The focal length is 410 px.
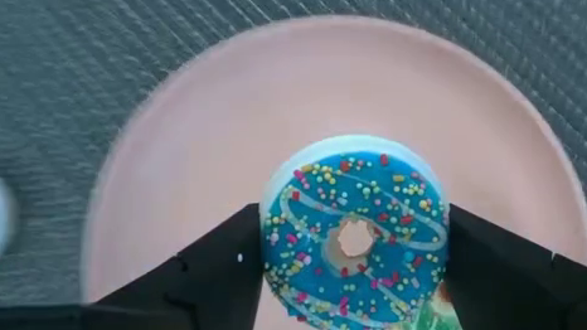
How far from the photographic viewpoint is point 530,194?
157 mm

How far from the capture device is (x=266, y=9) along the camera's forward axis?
18.4 cm

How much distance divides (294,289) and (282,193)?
0.86 inches

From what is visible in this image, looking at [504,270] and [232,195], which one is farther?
[232,195]

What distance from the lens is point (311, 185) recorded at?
3.51 inches

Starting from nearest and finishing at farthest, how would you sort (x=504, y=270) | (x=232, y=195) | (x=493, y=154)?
(x=504, y=270) < (x=493, y=154) < (x=232, y=195)

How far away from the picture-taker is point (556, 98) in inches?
6.79

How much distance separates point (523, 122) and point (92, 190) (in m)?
0.189

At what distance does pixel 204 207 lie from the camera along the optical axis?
183mm

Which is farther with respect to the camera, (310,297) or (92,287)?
(92,287)

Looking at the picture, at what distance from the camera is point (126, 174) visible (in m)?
0.170

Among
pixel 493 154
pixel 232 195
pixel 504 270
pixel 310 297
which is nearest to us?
pixel 504 270

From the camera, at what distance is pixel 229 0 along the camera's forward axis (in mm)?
186

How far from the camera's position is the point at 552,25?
17.2 cm

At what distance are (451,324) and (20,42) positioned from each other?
231mm

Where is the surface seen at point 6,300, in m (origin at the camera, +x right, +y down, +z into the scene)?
(-0.136, 0.064, 0.201)

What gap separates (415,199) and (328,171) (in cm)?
2.0

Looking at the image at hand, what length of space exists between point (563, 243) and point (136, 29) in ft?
0.670

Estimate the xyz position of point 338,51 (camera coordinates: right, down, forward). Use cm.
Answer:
(1.9, -4.7, 16.6)

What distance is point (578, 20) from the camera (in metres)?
0.170

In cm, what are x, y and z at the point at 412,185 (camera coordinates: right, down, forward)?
(2.6, 0.4, 8.8)

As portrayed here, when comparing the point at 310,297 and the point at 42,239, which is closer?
the point at 310,297

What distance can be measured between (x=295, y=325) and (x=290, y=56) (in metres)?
0.116
